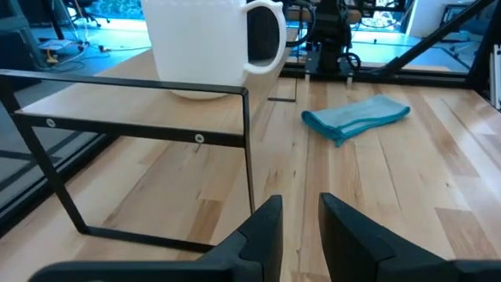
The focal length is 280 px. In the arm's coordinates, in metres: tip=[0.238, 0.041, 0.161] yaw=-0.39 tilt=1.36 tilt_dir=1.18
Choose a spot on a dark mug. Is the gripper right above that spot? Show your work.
Dark mug: pixel (260, 18)
Where the gripper would land: below the picture
Gap right in the picture ~ -0.025 m
Gap up in the picture ~ 0.201 m
Picture right, in the arm's axes = (cos(yaw), sin(yaw)) = (cos(-0.39), sin(-0.39)) = (0.925, -0.380)
Picture up, in the arm's axes = (-sin(yaw), cos(yaw)) = (0.380, 0.925)
Move = gap right * picture right + gap up * picture up = -0.025 * (0.925, -0.380) + 0.201 * (0.380, 0.925) = (0.053, 0.195) m
Goal = tip + move = (0.238, 0.041) + (0.053, 0.195) = (0.291, 0.236) m
Distance to move = sqrt(0.053**2 + 0.195**2) = 0.202 m
Lined up (within 0.02 m)? 0.202 >= 0.02, so no
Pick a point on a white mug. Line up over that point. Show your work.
White mug: pixel (196, 27)
Where the gripper would land: below the picture
Gap right in the picture ~ -0.071 m
Gap up in the picture ~ 0.147 m
Picture right, in the arm's axes = (cos(yaw), sin(yaw)) = (cos(-0.39), sin(-0.39)) = (0.925, -0.380)
Picture up, in the arm's axes = (-sin(yaw), cos(yaw)) = (0.380, 0.925)
Move = gap right * picture right + gap up * picture up = -0.071 * (0.925, -0.380) + 0.147 * (0.380, 0.925) = (-0.010, 0.163) m
Goal = tip + move = (0.238, 0.041) + (-0.010, 0.163) = (0.228, 0.204) m
Distance to move = sqrt((-0.010)**2 + 0.163**2) = 0.163 m
Lined up to begin with (within 0.02 m)? 0.163 >= 0.02, so no
